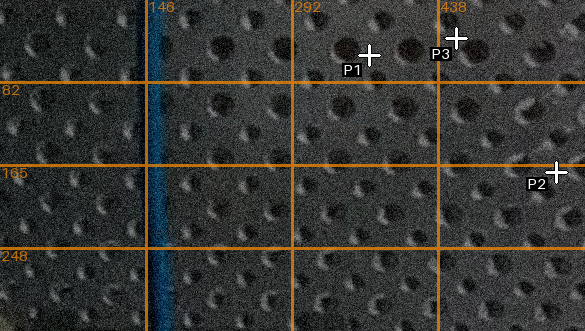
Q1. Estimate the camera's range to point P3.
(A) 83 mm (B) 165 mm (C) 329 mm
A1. C

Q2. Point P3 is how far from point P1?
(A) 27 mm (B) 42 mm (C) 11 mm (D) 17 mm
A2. A

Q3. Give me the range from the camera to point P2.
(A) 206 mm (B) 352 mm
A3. B

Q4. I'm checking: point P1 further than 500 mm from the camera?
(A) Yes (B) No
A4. B

